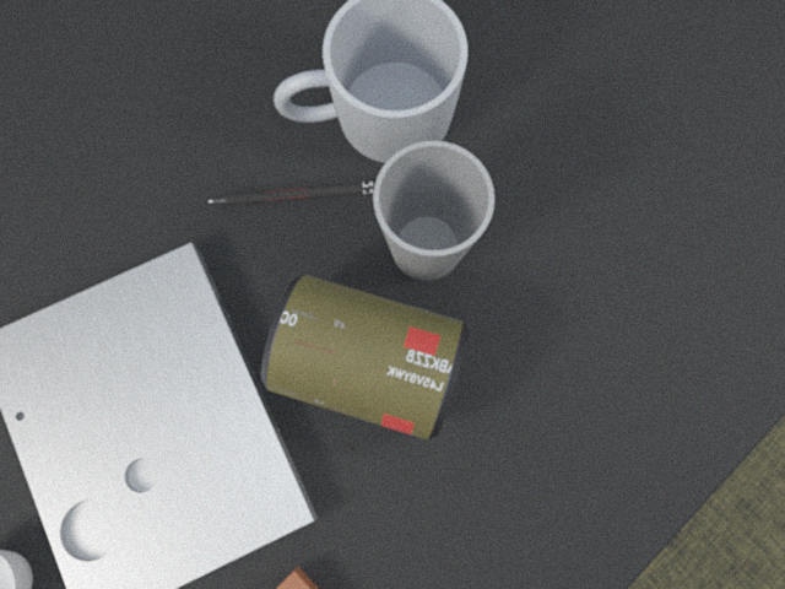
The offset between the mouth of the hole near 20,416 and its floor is 0.7 cm.
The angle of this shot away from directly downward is 12 deg.
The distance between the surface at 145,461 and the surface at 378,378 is 16.3 cm.
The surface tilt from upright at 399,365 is 85 deg.
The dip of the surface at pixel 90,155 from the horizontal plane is 0 deg.
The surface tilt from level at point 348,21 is 88 deg.
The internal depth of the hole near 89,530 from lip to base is 0.8 cm.
